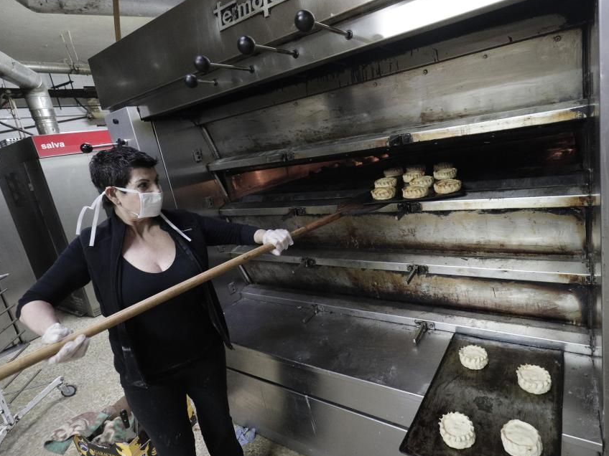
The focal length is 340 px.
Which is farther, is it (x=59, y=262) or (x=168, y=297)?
(x=59, y=262)

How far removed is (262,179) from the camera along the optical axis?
2.96m

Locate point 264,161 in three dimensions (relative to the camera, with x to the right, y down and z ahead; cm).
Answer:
(-24, -41, 210)

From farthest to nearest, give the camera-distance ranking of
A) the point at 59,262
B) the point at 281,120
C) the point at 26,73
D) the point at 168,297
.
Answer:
the point at 26,73, the point at 281,120, the point at 59,262, the point at 168,297

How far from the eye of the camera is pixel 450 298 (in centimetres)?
197

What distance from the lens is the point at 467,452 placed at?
1210mm

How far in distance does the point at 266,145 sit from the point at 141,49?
92cm

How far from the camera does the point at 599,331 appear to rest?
120 centimetres

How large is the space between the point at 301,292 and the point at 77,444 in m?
1.77

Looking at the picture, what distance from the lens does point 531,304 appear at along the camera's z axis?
171 cm

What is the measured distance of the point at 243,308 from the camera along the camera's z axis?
2.74 meters

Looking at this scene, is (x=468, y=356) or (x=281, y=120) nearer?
(x=468, y=356)

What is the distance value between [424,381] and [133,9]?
3.05 meters

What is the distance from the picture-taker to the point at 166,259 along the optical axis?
5.48ft

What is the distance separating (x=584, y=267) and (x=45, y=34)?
6372 millimetres

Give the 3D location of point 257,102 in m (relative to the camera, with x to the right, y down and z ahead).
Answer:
(-0.30, -0.82, 2.20)

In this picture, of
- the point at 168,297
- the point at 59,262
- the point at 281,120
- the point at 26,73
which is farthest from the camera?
the point at 26,73

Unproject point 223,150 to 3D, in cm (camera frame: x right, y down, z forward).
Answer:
(-61, -60, 260)

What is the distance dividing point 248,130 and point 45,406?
3493mm

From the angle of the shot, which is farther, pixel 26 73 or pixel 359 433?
pixel 26 73

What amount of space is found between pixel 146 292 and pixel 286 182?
1.51 meters

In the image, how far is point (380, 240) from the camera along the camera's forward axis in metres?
2.11

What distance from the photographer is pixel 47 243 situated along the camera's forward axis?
5.56 meters
